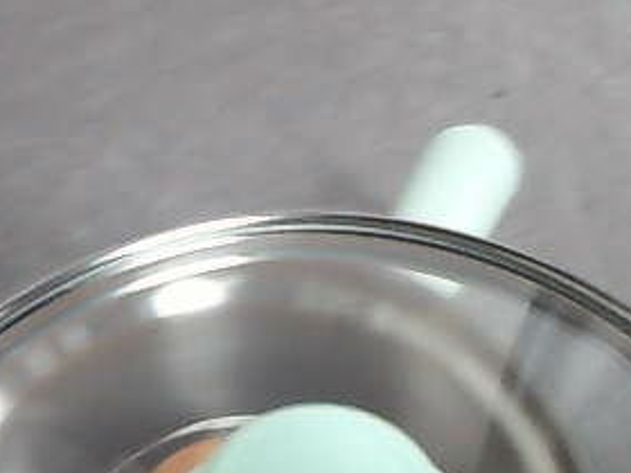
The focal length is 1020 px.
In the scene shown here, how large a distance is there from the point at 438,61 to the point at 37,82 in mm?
200

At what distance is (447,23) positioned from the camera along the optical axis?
1.795 ft

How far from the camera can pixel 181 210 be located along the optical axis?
0.46m

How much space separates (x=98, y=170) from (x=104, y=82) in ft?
0.19

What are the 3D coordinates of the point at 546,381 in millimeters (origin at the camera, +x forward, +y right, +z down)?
(176, 40, 25)

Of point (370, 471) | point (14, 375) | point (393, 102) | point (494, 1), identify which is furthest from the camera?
point (494, 1)

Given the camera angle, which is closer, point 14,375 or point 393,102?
point 14,375

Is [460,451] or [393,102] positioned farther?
[393,102]

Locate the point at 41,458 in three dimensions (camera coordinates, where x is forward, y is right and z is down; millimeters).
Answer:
(170, -46, 37)

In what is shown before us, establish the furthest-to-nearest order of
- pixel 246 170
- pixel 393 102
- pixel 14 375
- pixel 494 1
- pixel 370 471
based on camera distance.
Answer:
pixel 494 1 > pixel 393 102 > pixel 246 170 > pixel 14 375 > pixel 370 471

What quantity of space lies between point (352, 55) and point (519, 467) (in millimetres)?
382

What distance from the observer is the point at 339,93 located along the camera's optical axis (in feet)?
1.67

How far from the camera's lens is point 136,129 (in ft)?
1.59

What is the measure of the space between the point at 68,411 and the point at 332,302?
0.05 meters

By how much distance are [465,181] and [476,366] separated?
0.14 m

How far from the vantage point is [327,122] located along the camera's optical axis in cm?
49.6

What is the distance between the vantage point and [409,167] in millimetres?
482

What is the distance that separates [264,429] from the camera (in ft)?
0.37

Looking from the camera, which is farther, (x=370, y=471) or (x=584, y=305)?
(x=584, y=305)

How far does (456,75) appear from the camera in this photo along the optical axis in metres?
0.52

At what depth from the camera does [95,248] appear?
1.437 ft

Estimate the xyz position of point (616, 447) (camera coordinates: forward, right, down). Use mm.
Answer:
(168, 50, 35)

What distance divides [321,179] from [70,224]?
114 millimetres
